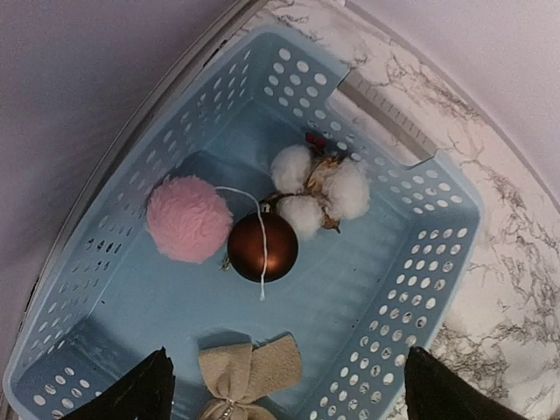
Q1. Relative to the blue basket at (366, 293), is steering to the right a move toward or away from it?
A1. toward

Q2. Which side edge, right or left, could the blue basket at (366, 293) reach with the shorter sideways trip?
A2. right

